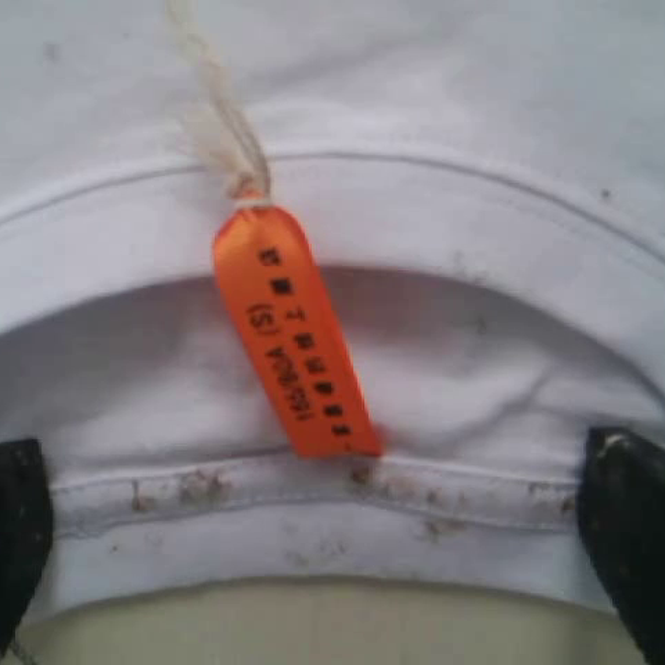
Which is the closer of the two, the orange neck tag or the collar? Return JSON. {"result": "orange neck tag"}
Can you estimate how wide the orange neck tag actually is, in m? Return JSON. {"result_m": 0.014}
